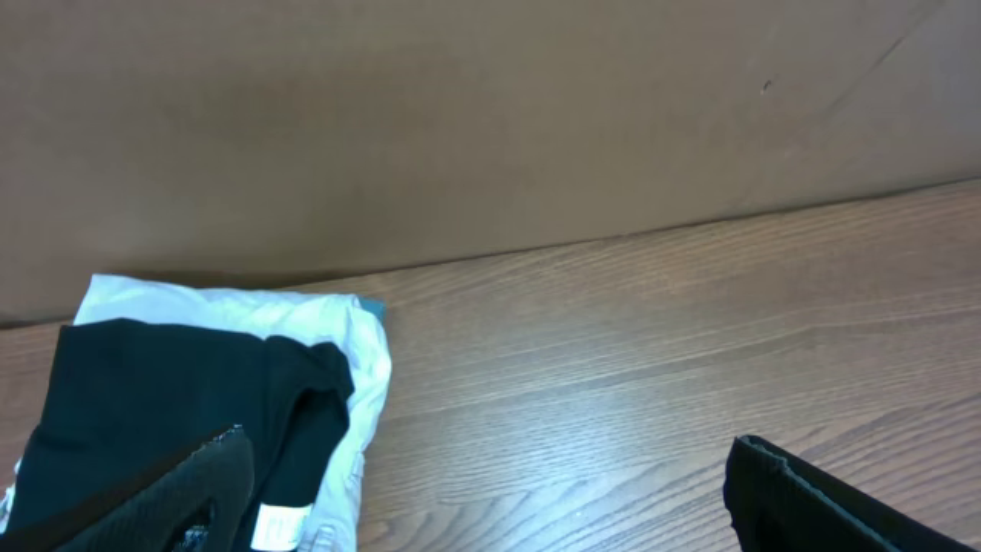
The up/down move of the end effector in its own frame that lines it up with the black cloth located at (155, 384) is 14.3 cm down.
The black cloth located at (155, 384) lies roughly 33.8 cm from the fingertips.
